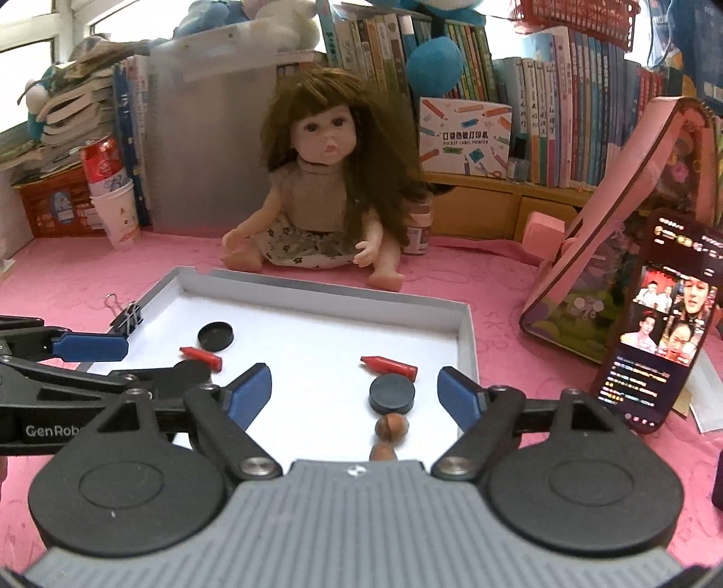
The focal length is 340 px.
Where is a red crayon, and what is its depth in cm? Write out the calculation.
Position in the image: (380, 364)
Endpoints: (360, 359), (416, 375)
Size in the image = √((416 − 360)² + (375 − 359)²) = 58 px
Real size ≈ 4.6 cm
Depth = focal length × real size ÷ size in the image = 340 × 4.6 ÷ 58 = 27.0 cm
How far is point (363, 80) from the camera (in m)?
0.30
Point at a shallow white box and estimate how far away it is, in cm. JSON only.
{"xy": [310, 331], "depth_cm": 29.8}
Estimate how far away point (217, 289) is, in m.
0.33
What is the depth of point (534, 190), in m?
0.38
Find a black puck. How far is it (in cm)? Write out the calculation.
Position in the image: (390, 392)
Endpoints: (369, 394), (414, 394)
Size in the image = 414 − 369 = 45 px
Real size ≈ 3.2 cm
Depth = focal length × real size ÷ size in the image = 340 × 3.2 ÷ 45 = 24.2 cm
